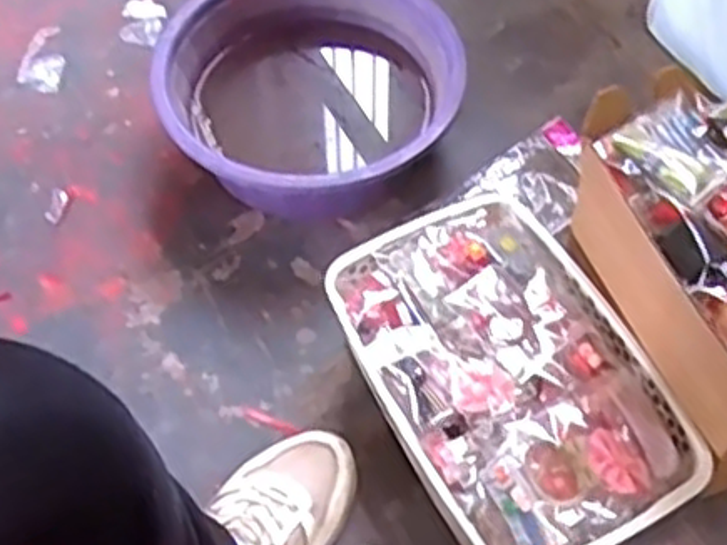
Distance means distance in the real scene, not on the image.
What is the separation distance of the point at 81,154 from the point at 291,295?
28.6 cm

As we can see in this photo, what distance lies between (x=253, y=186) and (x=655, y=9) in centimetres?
51.0

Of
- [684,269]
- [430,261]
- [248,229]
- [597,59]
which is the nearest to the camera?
[684,269]

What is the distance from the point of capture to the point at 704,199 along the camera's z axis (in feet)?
2.331

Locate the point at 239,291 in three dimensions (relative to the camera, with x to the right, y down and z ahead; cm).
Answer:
(-11.8, 1.7, 94.9)

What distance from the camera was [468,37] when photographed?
1.099 meters

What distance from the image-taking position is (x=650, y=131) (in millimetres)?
752

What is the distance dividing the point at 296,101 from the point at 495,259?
0.315 metres

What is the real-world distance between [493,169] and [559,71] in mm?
168

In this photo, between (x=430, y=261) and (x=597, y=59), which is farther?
(x=597, y=59)

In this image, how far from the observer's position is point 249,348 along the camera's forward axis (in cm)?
92.0

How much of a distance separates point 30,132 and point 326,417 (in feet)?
1.494

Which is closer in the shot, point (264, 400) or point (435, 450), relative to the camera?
point (435, 450)

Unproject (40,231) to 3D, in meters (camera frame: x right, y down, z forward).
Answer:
(-0.321, -0.041, 0.982)

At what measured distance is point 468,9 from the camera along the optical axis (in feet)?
3.667

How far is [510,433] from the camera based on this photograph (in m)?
0.739

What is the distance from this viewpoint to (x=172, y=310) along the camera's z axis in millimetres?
940

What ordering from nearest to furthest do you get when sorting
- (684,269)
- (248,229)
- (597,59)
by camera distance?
(684,269) → (248,229) → (597,59)

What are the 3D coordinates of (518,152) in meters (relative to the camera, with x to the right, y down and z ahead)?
(0.156, -0.121, 0.992)

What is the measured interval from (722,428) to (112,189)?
614 mm

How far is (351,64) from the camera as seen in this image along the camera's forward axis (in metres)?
1.035

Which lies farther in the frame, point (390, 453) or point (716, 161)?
point (390, 453)

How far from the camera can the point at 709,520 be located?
0.823m
